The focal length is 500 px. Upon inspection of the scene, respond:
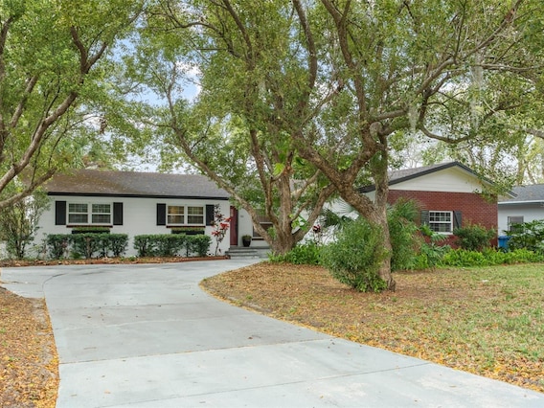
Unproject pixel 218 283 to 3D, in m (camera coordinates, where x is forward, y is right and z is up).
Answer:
(12.12, -1.30, -1.93)

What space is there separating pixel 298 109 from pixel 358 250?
3039mm

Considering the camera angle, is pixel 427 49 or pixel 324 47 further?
pixel 324 47

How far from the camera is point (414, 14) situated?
833 cm

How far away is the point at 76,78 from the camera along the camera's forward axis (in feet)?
38.7

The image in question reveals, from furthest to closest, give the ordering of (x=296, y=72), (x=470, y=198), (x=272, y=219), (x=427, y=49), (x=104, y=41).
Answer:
(x=470, y=198)
(x=272, y=219)
(x=104, y=41)
(x=296, y=72)
(x=427, y=49)

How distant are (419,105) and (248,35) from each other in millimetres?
3737

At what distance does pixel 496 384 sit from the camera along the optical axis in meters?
4.65

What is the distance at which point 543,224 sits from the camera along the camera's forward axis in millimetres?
18798

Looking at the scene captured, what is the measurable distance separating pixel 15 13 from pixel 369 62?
803 centimetres

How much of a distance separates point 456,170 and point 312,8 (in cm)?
1104

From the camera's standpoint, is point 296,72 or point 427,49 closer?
point 427,49

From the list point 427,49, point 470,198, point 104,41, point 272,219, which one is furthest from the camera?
point 470,198

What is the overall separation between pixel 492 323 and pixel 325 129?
5.47 m

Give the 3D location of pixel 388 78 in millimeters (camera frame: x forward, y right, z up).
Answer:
(9752, 2278, 2465)

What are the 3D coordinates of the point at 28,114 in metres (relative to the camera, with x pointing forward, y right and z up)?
(14.88, -7.32, 2.69)

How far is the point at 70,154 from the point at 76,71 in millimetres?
5074

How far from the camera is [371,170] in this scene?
10704 mm

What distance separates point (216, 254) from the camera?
21576 mm

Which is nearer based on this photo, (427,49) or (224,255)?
(427,49)

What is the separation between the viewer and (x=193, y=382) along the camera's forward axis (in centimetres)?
461

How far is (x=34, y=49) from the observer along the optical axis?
36.6 feet

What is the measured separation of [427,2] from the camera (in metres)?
7.86
